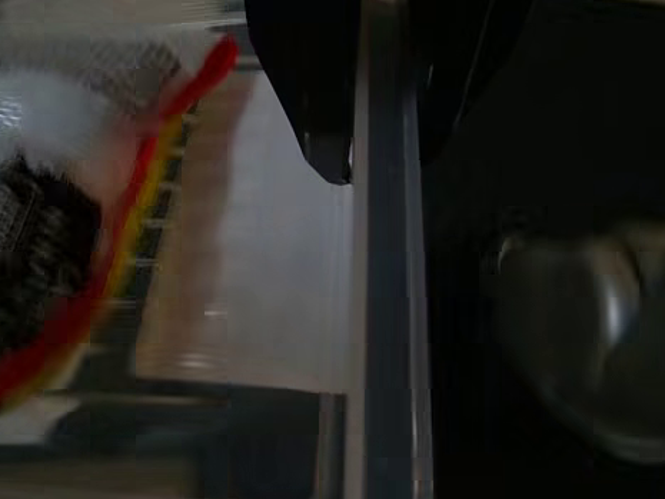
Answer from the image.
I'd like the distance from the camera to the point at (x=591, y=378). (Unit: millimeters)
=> 294 mm
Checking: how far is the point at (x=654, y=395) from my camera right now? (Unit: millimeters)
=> 269 mm
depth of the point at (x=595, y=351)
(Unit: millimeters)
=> 292 mm
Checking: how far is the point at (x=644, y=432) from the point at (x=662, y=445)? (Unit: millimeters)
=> 10 mm
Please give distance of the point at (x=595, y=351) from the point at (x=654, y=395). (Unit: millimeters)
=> 32 mm
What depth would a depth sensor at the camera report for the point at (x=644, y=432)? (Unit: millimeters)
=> 276 mm
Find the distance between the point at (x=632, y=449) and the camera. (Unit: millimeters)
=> 281 mm
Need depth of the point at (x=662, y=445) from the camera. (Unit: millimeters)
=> 275 mm
